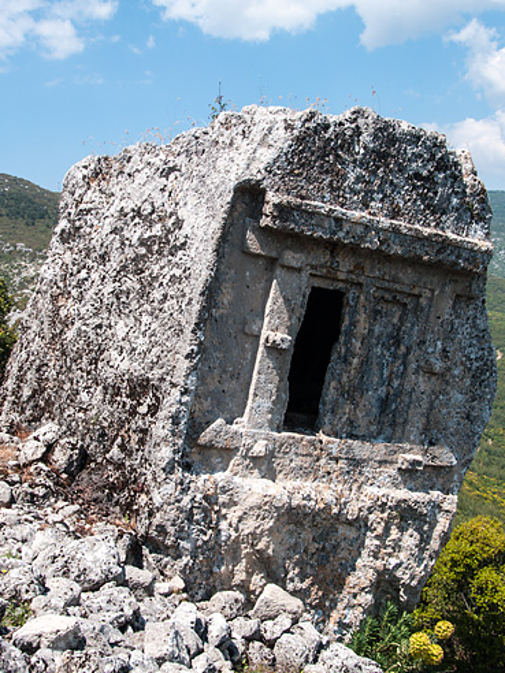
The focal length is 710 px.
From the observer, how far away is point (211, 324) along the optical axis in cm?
728

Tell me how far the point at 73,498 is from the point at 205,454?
146 centimetres

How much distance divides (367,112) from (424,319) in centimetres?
241

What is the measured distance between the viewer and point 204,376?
287 inches

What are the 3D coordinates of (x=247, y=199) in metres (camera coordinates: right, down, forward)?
(-0.06, -1.42, 7.33)

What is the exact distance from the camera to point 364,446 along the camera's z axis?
8.00 metres

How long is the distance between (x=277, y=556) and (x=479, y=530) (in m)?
10.3

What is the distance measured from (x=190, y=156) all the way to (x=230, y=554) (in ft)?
14.0

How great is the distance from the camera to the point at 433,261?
7.91 metres

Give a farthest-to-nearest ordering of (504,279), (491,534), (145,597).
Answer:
(504,279) → (491,534) → (145,597)

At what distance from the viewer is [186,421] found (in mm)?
7128

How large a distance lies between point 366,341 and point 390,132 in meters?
2.32

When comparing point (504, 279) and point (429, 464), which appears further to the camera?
point (504, 279)

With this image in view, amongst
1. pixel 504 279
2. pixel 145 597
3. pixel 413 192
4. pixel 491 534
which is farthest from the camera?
pixel 504 279

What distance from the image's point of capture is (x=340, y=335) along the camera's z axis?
25.9 feet

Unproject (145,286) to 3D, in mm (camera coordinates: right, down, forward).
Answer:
(-1160, -544, 7730)

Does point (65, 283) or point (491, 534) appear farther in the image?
point (491, 534)

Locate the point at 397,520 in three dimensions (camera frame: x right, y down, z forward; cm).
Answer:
(168, 213, 821)

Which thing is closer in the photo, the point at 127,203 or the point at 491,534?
the point at 127,203

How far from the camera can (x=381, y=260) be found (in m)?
7.84

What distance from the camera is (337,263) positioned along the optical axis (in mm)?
7673

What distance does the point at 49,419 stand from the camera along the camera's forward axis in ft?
27.5

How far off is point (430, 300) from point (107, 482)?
13.5 feet
